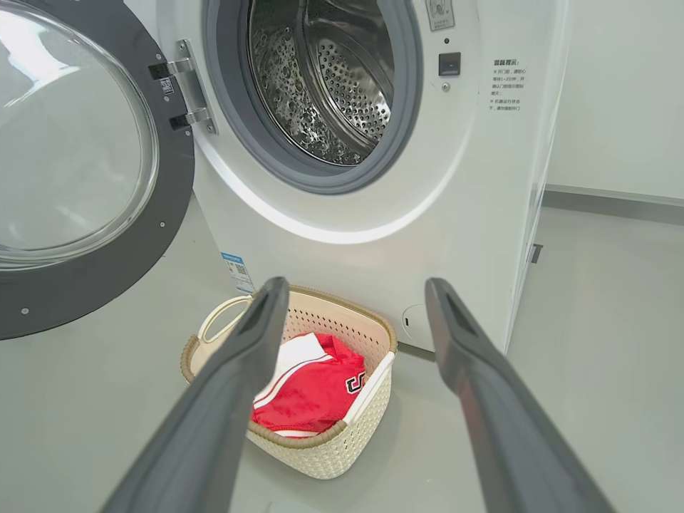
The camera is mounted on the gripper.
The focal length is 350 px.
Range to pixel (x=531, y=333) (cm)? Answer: Maybe 66.0 cm.
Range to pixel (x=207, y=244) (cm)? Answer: Maybe 118.0 cm.
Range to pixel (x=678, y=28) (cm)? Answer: Maybe 68.5 cm.
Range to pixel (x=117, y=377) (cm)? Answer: Maybe 71.6 cm.
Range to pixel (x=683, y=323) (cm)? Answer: Maybe 61.3 cm.
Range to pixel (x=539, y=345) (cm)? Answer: Maybe 63.0 cm.
